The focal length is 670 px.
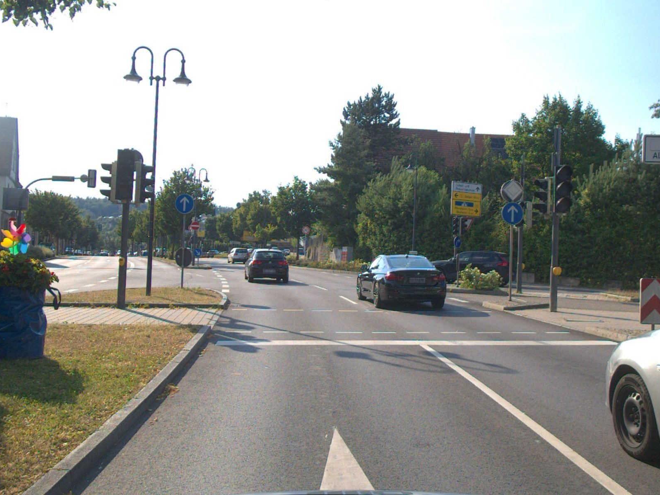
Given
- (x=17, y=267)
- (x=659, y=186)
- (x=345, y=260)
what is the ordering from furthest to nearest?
(x=345, y=260) → (x=659, y=186) → (x=17, y=267)

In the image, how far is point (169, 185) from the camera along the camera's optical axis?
191 feet

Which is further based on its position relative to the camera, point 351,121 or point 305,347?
point 351,121

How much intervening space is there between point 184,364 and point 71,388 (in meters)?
1.82

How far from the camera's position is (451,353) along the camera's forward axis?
9.87 m

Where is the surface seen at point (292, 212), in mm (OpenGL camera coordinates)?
(-3093, 2794, -55124)

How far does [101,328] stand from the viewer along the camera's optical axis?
11187mm

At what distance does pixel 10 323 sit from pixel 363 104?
2343 inches

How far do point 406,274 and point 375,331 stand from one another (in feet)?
14.4

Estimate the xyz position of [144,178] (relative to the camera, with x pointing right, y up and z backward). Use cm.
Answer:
(-439, 156, -1575)

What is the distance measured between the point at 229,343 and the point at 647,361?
683 centimetres

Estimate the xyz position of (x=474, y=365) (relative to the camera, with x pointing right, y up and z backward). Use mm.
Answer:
(1925, -1497, -8909)

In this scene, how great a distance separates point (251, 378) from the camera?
7.86 metres

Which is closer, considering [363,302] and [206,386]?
[206,386]

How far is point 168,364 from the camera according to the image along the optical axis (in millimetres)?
8010

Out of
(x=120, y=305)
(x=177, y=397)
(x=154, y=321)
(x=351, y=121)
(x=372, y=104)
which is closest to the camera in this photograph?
(x=177, y=397)

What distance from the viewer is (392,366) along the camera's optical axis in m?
8.55

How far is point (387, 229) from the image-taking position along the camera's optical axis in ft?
148

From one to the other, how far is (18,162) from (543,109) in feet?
157

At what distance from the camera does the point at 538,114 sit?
54197mm

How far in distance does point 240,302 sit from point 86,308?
4121 mm

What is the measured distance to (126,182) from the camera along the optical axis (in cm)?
1542
